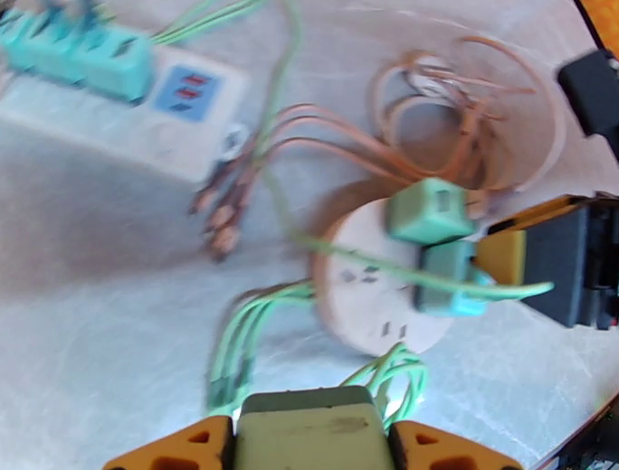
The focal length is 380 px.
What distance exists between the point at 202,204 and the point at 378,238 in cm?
11.0

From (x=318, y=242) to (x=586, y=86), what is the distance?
0.18 m

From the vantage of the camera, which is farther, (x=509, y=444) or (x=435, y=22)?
(x=435, y=22)

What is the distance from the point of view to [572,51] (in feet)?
1.33

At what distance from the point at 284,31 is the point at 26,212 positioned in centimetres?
22.9

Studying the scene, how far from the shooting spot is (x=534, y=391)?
11.64 inches

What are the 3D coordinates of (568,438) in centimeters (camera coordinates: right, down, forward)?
(30.6, 23.7, 31.1)

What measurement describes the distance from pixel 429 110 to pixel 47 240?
0.988ft

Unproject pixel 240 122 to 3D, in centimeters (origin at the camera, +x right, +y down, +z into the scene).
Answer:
(-4.6, -7.5, 24.5)

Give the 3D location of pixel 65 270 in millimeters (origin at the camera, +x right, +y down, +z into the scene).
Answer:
(-152, 22, 200)

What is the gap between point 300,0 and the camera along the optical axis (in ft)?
0.90

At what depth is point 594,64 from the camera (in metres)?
0.14

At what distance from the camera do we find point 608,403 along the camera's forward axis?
0.34 meters

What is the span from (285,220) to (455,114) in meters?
0.18

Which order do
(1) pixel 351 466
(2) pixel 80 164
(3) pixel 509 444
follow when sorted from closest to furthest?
(1) pixel 351 466 < (2) pixel 80 164 < (3) pixel 509 444

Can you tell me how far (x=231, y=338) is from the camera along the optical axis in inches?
8.91

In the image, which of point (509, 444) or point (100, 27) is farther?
point (509, 444)

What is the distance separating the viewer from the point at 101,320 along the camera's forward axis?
20.4 centimetres

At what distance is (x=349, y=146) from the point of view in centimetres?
26.7

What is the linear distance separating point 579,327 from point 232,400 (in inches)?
14.26

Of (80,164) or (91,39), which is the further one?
(80,164)

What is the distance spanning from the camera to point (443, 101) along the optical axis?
299mm

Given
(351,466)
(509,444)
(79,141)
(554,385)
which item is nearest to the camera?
(351,466)
